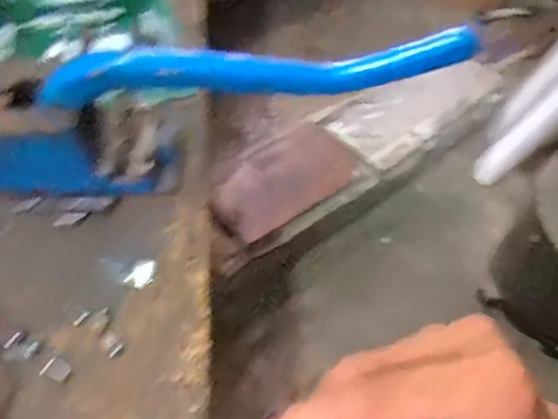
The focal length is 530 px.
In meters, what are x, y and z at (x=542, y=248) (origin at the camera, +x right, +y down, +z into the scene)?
(0.583, 0.086, 1.172)

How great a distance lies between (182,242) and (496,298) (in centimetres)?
105.0

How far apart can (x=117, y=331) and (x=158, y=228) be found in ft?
0.405

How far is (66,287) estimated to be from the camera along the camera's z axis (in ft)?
1.994

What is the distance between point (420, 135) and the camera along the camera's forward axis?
1644 mm

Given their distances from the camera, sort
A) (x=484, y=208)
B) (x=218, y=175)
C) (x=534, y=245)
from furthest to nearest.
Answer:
(x=484, y=208) > (x=218, y=175) > (x=534, y=245)

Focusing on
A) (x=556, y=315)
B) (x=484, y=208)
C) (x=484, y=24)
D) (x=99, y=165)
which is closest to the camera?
(x=99, y=165)

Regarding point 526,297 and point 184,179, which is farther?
point 526,297

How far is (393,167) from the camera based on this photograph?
5.316 feet

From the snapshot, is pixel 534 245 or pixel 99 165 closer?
pixel 99 165

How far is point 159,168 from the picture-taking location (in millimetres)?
630

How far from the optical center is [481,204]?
176.2 centimetres

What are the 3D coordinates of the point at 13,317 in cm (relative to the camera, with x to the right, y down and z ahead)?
(-29.1, 11.9, 58.3)

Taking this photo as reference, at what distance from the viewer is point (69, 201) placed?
0.631 meters

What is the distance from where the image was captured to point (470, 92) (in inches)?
75.11

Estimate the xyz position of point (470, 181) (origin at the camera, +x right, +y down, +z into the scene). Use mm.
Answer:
(631, -92, 1745)

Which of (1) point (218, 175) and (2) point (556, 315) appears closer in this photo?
(2) point (556, 315)

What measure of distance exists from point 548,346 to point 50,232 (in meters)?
1.300

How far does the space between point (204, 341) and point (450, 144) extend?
134.5cm

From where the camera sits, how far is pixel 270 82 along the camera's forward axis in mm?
572

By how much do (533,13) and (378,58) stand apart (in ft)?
6.341

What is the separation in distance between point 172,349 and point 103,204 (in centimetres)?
19.5

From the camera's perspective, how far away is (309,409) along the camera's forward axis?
0.626ft
